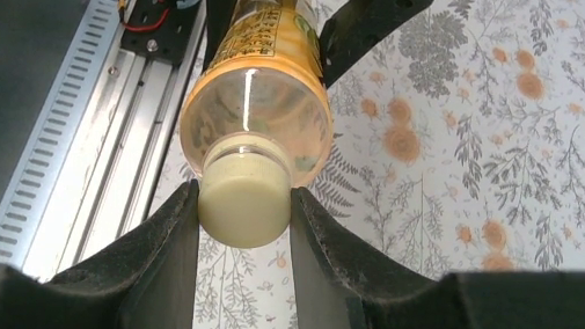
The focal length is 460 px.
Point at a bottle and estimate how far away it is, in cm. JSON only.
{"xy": [255, 118], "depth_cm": 16.5}
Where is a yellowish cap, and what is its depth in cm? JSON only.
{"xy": [245, 188], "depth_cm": 13.3}
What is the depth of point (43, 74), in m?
0.475
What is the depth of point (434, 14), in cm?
61.4
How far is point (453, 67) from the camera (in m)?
0.585
